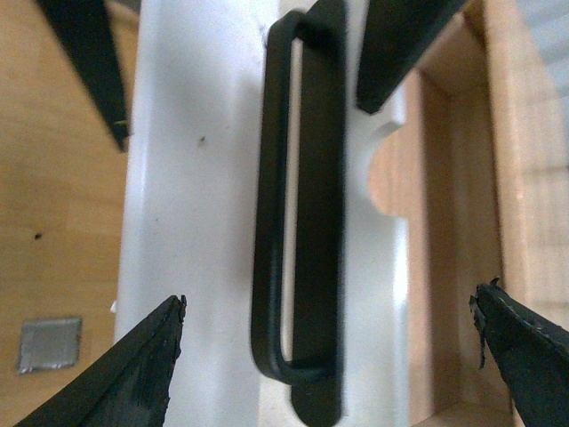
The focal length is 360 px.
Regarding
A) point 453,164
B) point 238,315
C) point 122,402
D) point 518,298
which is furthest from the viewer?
point 453,164

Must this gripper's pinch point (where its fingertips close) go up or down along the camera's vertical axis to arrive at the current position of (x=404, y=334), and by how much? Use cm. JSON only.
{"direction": "down", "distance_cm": 2.1}

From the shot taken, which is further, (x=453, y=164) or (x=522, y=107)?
(x=453, y=164)

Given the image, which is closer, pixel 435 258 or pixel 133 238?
pixel 133 238

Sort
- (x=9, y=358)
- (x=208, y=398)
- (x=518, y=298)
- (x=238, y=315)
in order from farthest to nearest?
(x=9, y=358) → (x=238, y=315) → (x=208, y=398) → (x=518, y=298)

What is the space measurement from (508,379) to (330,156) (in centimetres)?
10.2

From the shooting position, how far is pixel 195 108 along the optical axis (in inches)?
12.31

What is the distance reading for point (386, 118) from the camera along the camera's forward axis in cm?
14.6

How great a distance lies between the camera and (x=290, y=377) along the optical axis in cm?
13.2

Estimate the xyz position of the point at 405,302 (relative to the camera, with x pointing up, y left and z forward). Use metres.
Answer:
(-0.032, -0.046, 0.134)

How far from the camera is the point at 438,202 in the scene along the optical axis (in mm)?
329

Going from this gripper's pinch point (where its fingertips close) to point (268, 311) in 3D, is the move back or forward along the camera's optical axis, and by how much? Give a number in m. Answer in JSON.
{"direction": "forward", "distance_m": 0.031}

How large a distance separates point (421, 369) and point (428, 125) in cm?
21.5

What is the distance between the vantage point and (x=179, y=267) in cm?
28.3

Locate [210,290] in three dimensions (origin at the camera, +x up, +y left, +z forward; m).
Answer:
(-0.062, 0.064, 0.301)

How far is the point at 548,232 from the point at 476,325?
214 mm

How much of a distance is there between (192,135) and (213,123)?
2.8 centimetres

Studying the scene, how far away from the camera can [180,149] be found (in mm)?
298

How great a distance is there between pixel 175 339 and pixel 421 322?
236 mm

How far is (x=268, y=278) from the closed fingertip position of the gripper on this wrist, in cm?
3.7

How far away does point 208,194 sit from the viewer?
1.018 ft

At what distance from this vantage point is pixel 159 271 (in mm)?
271

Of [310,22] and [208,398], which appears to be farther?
[208,398]

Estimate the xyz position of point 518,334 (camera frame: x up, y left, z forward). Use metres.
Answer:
(-0.028, -0.055, 0.082)

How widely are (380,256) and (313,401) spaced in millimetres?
67

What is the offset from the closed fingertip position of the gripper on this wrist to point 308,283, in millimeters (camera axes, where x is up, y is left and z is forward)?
(-6, -3, 55)

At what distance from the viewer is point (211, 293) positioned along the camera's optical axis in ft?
0.985
